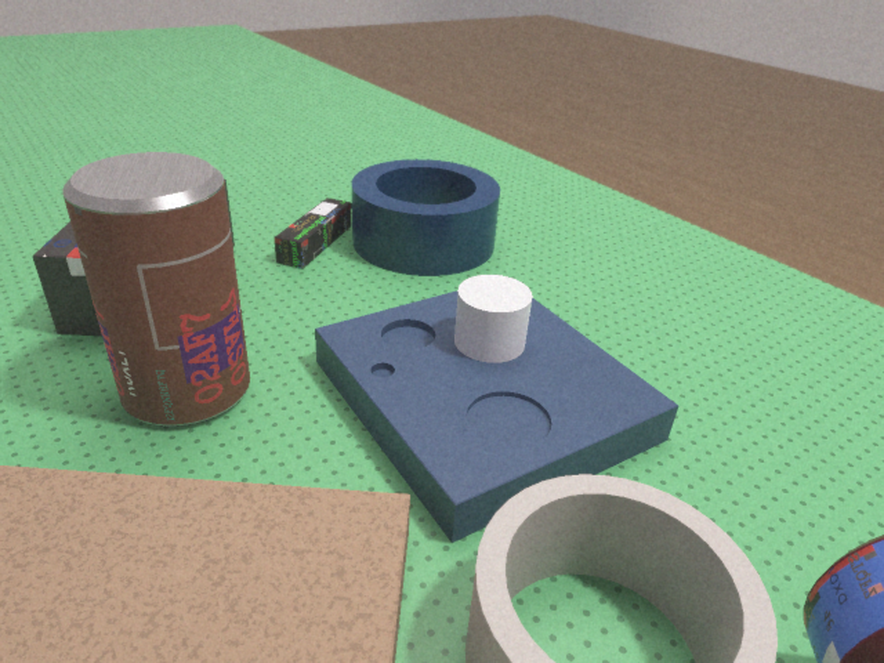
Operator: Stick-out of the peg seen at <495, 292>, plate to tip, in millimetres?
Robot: 32 mm
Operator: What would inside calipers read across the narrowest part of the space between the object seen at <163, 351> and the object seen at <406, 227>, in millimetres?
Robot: 143 mm
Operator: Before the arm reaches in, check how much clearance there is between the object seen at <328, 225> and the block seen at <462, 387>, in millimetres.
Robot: 108 mm
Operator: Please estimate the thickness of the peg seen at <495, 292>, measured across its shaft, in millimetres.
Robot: 40 mm
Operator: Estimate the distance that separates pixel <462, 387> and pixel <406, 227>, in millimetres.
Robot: 164 mm
